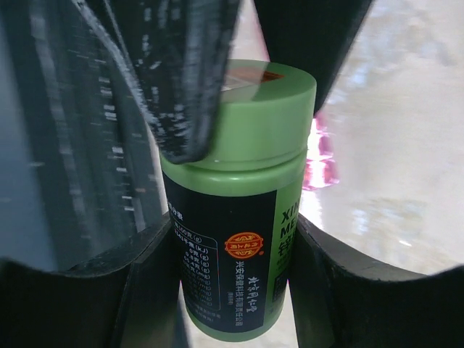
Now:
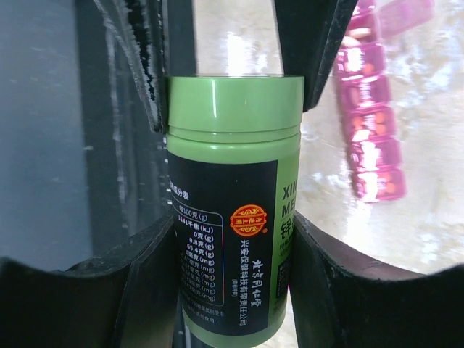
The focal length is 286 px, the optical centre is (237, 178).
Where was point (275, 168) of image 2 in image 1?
moved
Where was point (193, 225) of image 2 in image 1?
moved
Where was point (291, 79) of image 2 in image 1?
moved
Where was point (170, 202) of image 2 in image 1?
[127, 209]
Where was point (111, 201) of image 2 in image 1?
[69, 214]
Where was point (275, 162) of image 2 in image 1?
moved
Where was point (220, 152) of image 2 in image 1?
moved
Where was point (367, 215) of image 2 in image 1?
[309, 200]
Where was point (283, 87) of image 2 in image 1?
moved
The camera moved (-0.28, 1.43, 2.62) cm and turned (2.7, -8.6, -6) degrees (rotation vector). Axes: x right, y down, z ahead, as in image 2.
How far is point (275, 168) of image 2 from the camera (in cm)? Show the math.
Match in image 1: it moved, so can't triangulate
Depth by eye: about 9.0 cm
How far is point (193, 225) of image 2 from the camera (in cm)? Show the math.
Match in image 1: it moved, so can't triangulate
Depth by eye: about 9.8 cm
